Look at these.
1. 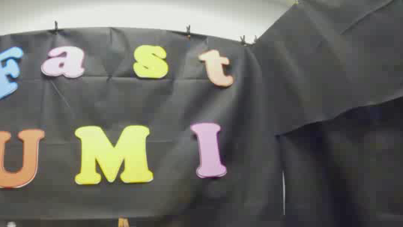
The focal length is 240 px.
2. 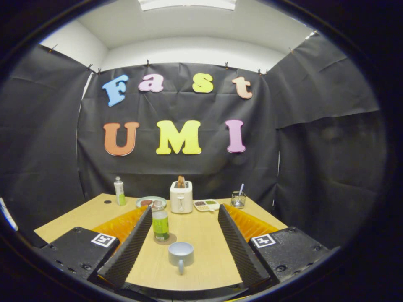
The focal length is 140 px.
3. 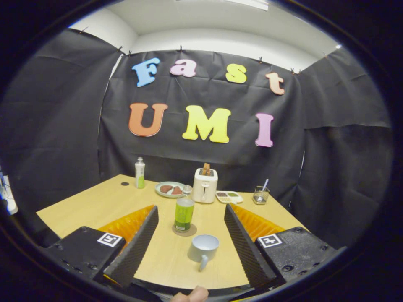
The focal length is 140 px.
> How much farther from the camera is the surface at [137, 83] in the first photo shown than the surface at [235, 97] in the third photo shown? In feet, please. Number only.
0.7
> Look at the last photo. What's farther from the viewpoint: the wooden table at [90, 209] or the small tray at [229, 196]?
small tray
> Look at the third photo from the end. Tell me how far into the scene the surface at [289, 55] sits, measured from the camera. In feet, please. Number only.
4.3
